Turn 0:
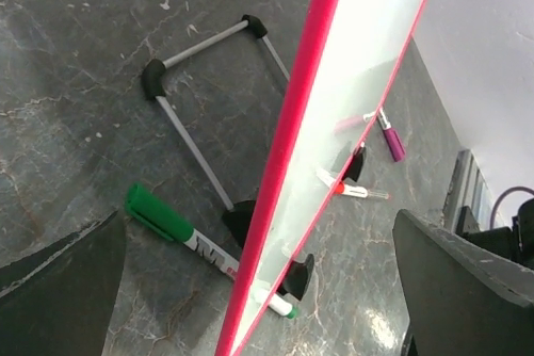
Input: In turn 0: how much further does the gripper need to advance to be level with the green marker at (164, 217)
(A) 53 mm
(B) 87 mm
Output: (A) 53 mm
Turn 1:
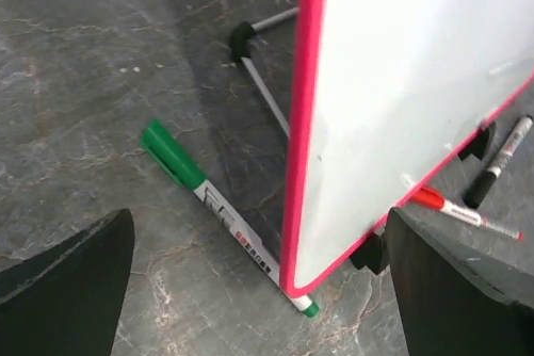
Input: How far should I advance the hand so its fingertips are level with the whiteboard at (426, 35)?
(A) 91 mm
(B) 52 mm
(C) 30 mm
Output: (A) 91 mm
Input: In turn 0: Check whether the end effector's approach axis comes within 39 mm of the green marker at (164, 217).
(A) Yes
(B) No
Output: (B) No
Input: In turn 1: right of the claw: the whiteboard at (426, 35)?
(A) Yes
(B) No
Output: (A) Yes
